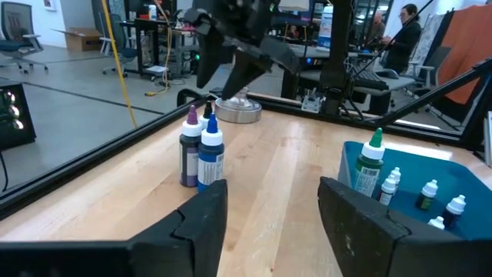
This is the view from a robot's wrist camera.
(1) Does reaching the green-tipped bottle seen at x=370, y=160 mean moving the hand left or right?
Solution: Right
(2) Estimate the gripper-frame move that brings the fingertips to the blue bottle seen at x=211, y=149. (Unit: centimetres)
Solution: Left: 5.9 centimetres, then down: 6.5 centimetres, then forward: 20.2 centimetres
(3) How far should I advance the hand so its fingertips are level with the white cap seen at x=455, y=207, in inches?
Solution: About 7.2 inches
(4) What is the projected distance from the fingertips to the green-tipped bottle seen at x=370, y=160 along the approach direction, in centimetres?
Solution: About 20.2 centimetres
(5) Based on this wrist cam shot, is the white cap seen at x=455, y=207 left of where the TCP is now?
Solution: Nope
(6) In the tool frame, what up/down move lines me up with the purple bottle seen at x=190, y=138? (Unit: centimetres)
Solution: Down: 5.7 centimetres
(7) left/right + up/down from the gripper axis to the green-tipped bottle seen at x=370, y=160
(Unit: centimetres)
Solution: Right: 15.0 centimetres, then down: 8.0 centimetres
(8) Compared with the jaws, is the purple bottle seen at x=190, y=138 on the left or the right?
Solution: Left
